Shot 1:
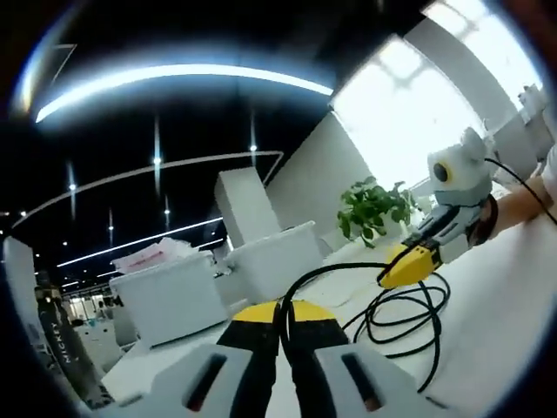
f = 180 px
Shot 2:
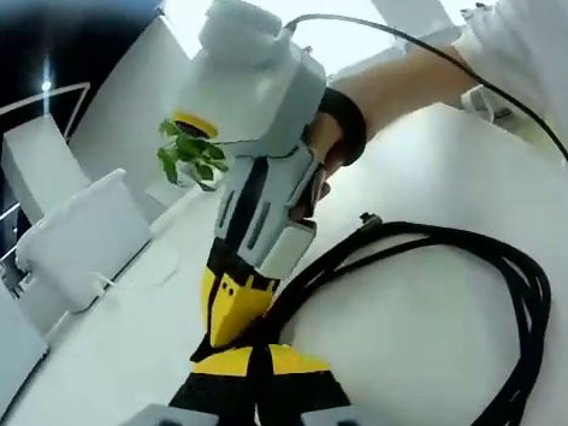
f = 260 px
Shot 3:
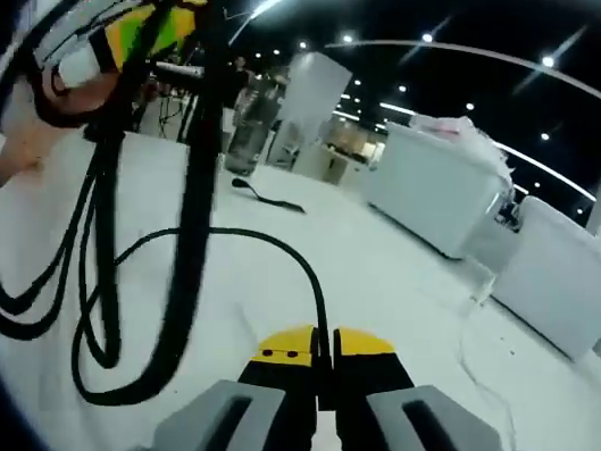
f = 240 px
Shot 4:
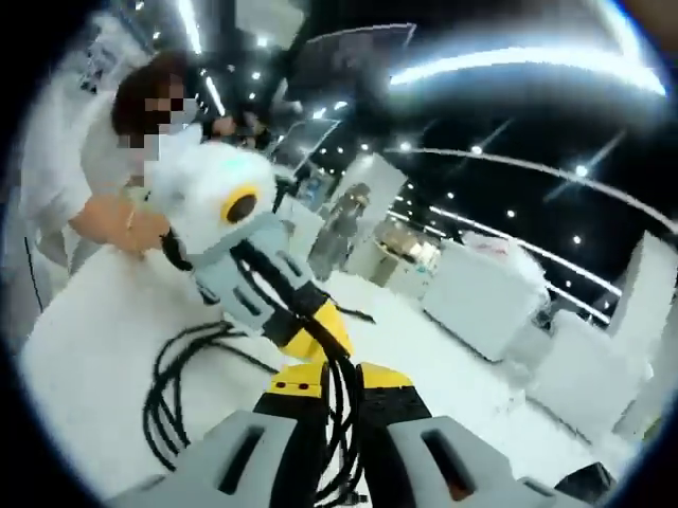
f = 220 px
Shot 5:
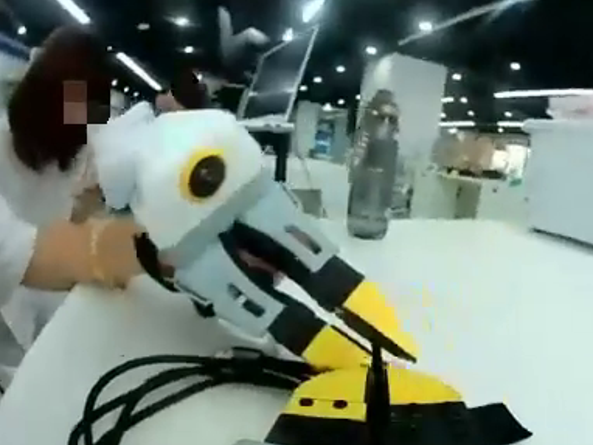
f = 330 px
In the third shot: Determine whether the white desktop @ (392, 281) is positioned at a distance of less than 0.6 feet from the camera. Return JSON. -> {"value": false}
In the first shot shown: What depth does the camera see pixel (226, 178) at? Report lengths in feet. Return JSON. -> {"value_ft": 10.2}
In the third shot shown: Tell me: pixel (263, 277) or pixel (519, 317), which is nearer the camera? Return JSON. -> {"value": "pixel (263, 277)"}
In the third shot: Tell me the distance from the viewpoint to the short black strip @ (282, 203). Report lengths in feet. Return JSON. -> {"value_ft": 1.4}
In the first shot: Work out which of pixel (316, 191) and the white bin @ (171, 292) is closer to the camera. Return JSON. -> {"value": "white bin @ (171, 292)"}
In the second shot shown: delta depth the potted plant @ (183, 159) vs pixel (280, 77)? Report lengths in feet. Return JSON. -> {"value_ft": 2.3}
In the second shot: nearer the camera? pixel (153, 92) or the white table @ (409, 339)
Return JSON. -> {"value": "white table @ (409, 339)"}
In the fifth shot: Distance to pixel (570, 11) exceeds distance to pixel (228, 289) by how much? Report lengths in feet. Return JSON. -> {"value_ft": 6.2}
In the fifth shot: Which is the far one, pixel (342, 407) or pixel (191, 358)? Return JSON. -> {"value": "pixel (191, 358)"}
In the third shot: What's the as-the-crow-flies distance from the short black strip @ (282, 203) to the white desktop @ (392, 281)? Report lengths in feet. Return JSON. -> {"value_ft": 0.7}
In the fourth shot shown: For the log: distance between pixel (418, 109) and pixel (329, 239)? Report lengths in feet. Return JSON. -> {"value_ft": 11.2}
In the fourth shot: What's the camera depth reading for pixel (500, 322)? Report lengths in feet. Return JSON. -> {"value_ft": 1.7}
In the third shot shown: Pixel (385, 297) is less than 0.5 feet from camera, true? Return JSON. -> {"value": false}
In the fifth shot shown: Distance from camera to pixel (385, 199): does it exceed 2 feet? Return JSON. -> {"value": false}
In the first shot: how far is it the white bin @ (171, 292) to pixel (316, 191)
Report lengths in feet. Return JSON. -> {"value_ft": 10.4}
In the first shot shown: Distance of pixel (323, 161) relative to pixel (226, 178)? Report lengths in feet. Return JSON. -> {"value_ft": 5.7}
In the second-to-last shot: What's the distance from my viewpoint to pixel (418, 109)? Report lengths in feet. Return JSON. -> {"value_ft": 9.3}
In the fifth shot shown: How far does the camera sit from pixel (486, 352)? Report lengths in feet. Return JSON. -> {"value_ft": 0.7}
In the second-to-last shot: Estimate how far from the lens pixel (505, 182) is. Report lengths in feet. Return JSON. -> {"value_ft": 10.1}
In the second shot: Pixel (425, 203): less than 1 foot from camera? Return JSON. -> {"value": true}
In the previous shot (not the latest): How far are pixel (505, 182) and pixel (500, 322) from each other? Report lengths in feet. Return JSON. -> {"value_ft": 12.2}
